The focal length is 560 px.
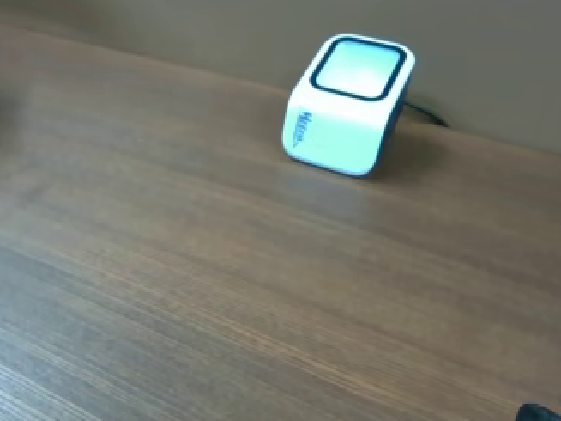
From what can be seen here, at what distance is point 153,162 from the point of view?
19.57 inches

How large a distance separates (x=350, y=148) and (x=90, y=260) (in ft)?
0.79

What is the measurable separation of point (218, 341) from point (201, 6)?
1.536 ft

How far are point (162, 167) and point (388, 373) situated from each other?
0.891 feet

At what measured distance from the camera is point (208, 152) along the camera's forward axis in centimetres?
52.2

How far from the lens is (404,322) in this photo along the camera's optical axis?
14.08 inches

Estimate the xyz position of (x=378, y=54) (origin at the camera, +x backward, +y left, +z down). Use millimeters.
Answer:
(-531, -90, -146)

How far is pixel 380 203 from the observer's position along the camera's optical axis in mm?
475

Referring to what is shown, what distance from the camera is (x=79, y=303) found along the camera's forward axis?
0.34 m

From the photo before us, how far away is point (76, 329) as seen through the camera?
32.3 cm

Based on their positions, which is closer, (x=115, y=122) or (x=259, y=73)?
(x=115, y=122)

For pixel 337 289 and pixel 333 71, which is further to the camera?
pixel 333 71

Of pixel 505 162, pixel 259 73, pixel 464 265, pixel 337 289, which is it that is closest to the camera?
pixel 337 289

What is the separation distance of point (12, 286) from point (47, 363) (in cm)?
7.3

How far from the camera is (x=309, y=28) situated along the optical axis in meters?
0.63

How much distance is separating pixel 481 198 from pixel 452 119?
14.6cm

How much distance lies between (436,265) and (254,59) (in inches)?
14.55

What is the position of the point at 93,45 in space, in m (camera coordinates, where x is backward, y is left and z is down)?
(-0.737, 0.252, -0.221)

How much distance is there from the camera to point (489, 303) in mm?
383

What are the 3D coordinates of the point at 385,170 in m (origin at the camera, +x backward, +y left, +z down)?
(-0.521, -0.095, -0.036)

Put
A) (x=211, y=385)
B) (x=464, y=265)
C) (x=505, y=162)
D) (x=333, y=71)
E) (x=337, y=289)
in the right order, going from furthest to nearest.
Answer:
(x=505, y=162), (x=333, y=71), (x=464, y=265), (x=337, y=289), (x=211, y=385)

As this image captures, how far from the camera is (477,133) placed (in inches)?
24.04

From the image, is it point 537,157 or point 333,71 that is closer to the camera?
point 333,71
